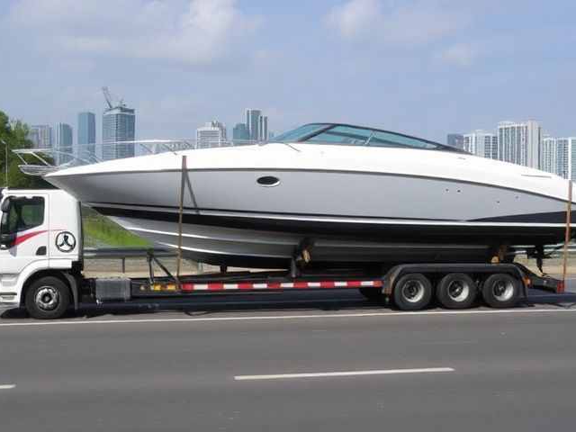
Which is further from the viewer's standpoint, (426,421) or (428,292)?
(428,292)

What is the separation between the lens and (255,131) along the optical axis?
13.7m

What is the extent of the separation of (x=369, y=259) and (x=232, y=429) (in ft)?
25.3

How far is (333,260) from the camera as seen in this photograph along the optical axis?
1375cm

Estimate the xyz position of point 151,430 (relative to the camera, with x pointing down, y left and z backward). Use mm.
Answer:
(1729, 1098, -6373)

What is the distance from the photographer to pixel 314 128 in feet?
44.0

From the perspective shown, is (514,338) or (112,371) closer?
(112,371)

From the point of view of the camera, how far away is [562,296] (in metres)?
16.1

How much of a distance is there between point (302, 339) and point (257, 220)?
263 cm

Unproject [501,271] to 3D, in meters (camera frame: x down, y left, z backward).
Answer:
(0.97, -3.74, -13.87)

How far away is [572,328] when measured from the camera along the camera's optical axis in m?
11.8

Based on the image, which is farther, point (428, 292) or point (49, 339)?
point (428, 292)

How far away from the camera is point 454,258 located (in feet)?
46.6

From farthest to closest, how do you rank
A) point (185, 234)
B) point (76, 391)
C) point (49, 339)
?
point (185, 234) > point (49, 339) > point (76, 391)

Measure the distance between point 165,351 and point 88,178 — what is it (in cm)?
366

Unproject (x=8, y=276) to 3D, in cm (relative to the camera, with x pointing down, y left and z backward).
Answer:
(93, 429, -1212)

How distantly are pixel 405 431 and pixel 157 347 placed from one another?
448cm

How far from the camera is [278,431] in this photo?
641 centimetres

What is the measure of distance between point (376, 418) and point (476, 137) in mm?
10783

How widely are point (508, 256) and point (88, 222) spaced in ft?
24.6

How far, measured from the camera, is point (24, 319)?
1245 centimetres

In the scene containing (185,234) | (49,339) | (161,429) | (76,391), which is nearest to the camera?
(161,429)

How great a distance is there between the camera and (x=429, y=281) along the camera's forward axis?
13.7 meters
